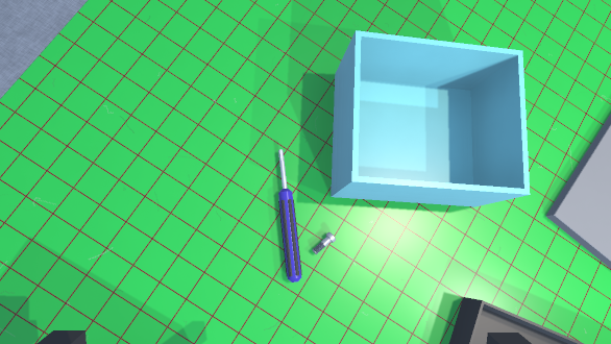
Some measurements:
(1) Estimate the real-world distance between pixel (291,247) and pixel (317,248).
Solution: 24 mm
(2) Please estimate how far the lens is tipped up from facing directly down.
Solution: 16°
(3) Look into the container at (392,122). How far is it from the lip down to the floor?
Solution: 64 mm
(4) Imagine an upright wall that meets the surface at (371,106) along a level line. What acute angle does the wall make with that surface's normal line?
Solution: 0°
